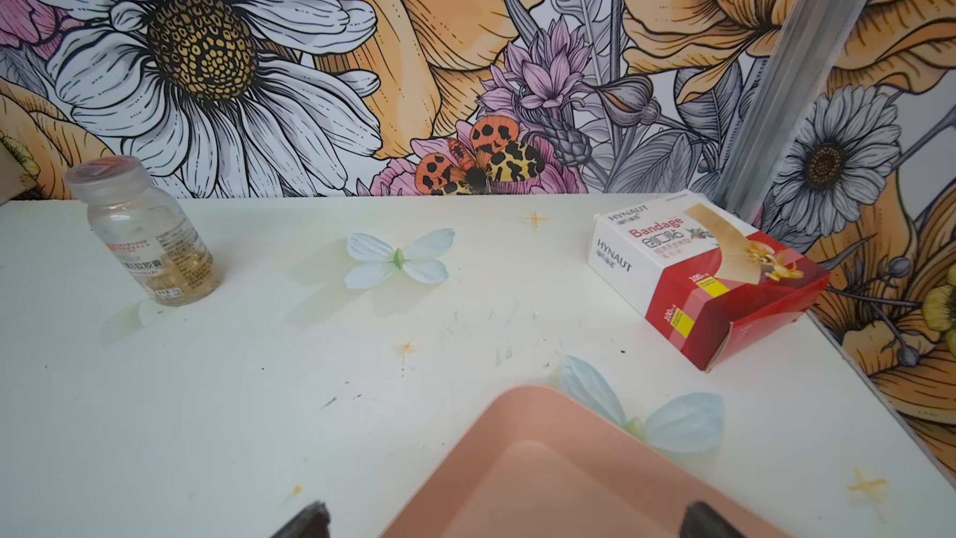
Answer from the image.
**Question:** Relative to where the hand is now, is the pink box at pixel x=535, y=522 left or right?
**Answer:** right

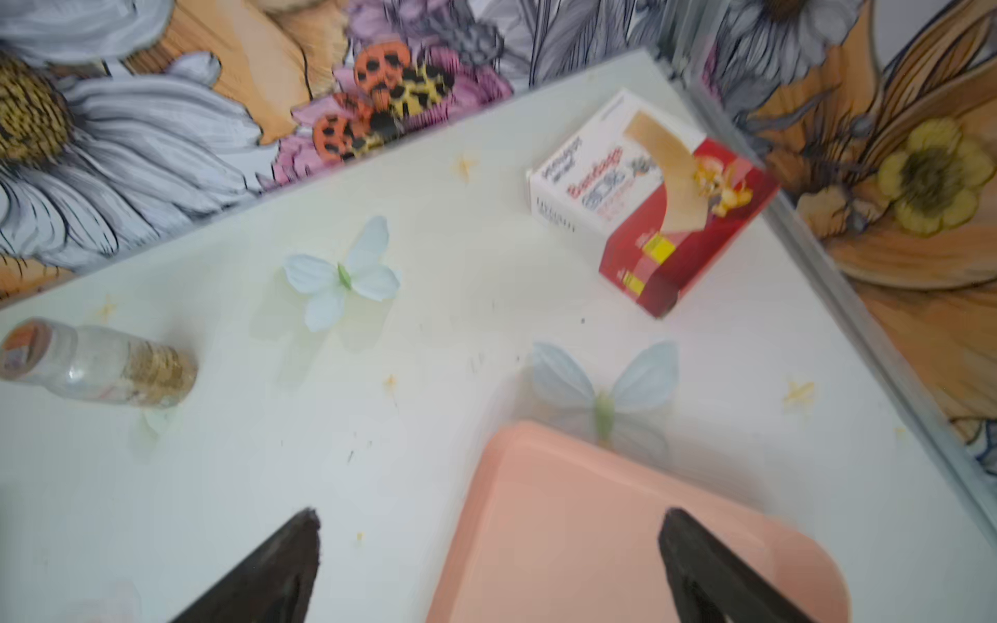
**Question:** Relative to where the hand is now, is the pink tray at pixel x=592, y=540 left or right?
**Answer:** right

